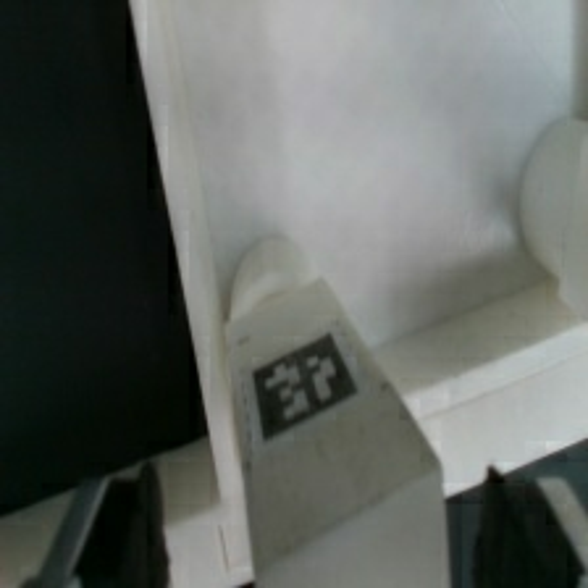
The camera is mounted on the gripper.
**Question:** How far is the spot at (51,284) from me, looking through this camera?
**Answer:** About 6.1 in

**Question:** What's the 3D distance the spot at (234,145) to the spot at (552,145)?
**Answer:** About 4.6 in

**Question:** Compare the depth of the spot at (429,206) and the spot at (305,295); which is closer to the camera?
**Answer:** The spot at (305,295)

**Question:** closest to cam between the spot at (395,408) and the spot at (234,145)?
**Answer:** The spot at (395,408)

**Question:** what depth is the spot at (481,114) at
**Answer:** About 6.1 in

**Question:** Please report the distance between the lens and the spot at (552,145).
**Answer:** About 6.0 in

**Question:** How long would a straight line from the spot at (481,114) to the spot at (51,284) be?
**Answer:** About 6.5 in

**Question:** Report the point-to-point distance between the spot at (305,295) and the spot at (429,206).
**Answer:** About 2.5 in

